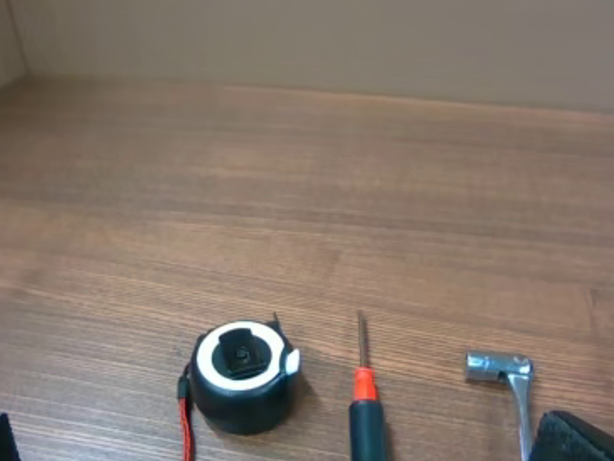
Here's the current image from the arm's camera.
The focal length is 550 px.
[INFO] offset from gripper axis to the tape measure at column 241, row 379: left by 18 mm / down by 103 mm
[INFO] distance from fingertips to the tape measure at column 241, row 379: 173 mm
